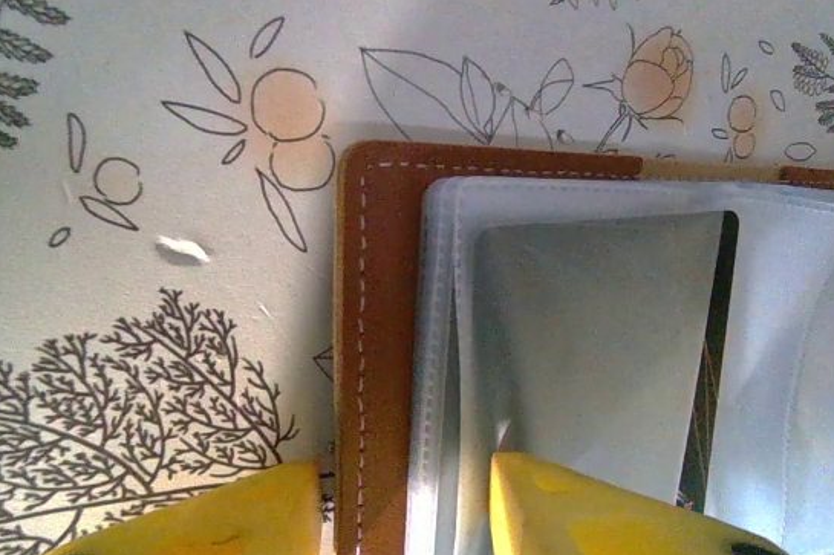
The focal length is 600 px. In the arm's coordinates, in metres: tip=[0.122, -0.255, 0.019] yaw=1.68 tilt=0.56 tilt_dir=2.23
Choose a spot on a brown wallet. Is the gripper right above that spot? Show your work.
Brown wallet: at (377, 360)
Where the gripper would land: (404, 485)
Error right in the picture ≈ -0.004 m
Error up in the picture ≈ 0.022 m
Picture right, in the arm's axes = (cos(yaw), sin(yaw)) = (cos(1.68), sin(1.68)) = (-0.109, 0.994)
Picture up, in the arm's axes = (-sin(yaw), cos(yaw)) = (-0.994, -0.109)
Move = error right × picture right + error up × picture up = -0.004 × (-0.109, 0.994) + 0.022 × (-0.994, -0.109) = (-0.021, -0.006) m
Target = tip + move = (0.122, -0.255) + (-0.021, -0.006) = (0.101, -0.261) m
Distance to move = √((-0.021)² + (-0.006)²) = 0.022 m
Lined up (within 0.02 m)? 0.022 ≥ 0.02, so no
